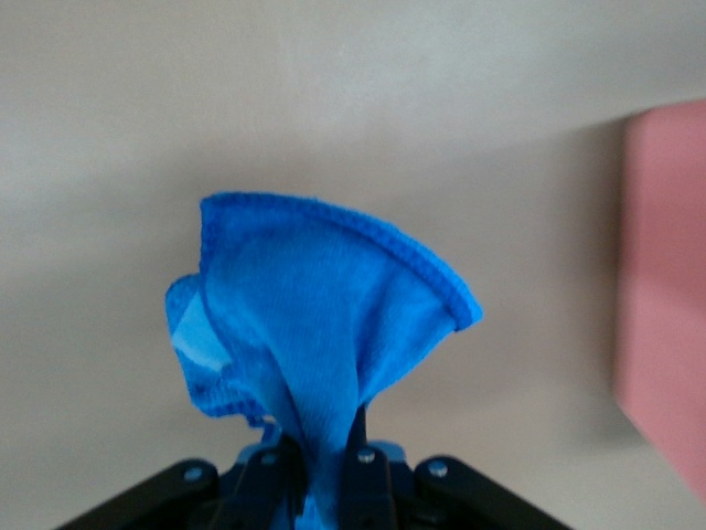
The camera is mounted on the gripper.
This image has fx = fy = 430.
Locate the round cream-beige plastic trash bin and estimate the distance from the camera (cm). not in frame
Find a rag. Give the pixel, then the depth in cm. (320,332), 13.4 cm
